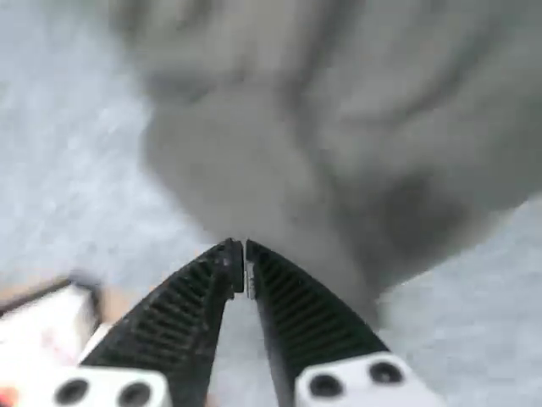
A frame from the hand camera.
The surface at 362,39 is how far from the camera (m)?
0.123 m
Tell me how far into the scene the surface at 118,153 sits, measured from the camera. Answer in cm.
14.5 cm
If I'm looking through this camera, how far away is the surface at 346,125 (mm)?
140 mm
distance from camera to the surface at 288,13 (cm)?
11.8 cm
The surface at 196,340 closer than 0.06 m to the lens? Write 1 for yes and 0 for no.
0
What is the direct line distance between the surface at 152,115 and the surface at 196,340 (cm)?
8.3 cm
